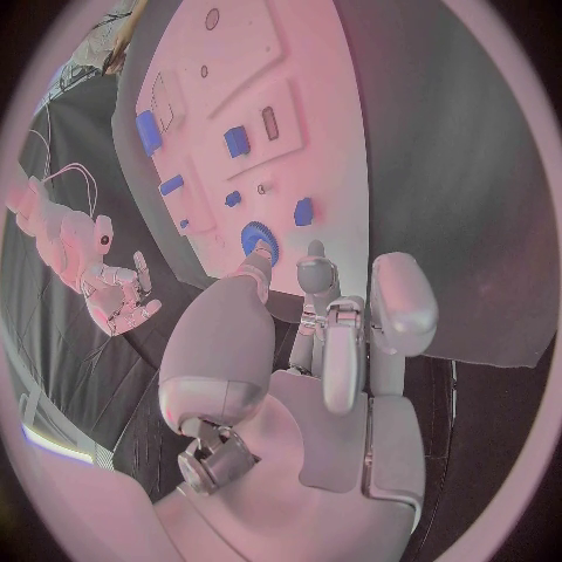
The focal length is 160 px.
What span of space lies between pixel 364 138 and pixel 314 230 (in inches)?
3.58

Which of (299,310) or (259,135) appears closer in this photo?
(259,135)

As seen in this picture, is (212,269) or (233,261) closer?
(233,261)

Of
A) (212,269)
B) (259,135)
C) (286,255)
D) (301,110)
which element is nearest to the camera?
(301,110)

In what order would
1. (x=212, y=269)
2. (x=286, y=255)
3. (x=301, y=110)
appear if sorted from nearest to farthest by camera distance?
1. (x=301, y=110)
2. (x=286, y=255)
3. (x=212, y=269)

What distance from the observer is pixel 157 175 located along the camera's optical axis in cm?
27.1

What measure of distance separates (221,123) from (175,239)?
0.384 m

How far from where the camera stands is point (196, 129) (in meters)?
0.156

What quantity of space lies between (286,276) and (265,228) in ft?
0.230

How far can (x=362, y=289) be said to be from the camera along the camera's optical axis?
0.179 metres

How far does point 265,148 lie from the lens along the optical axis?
5.20 inches

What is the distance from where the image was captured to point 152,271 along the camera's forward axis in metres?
0.870

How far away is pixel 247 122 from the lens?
12.3 cm

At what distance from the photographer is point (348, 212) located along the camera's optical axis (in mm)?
138

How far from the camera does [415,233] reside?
11.6 centimetres

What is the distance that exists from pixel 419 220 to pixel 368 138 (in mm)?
74

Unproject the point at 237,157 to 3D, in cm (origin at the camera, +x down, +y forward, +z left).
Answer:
(-11.4, 15.4, 5.2)

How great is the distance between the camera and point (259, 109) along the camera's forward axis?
111 millimetres

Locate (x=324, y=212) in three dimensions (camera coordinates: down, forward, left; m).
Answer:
(-0.057, 0.151, -0.042)

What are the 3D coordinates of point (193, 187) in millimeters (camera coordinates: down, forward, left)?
(-121, 211, 143)

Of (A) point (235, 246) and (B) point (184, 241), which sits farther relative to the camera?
(B) point (184, 241)

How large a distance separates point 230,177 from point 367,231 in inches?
6.53

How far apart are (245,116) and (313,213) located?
0.349ft
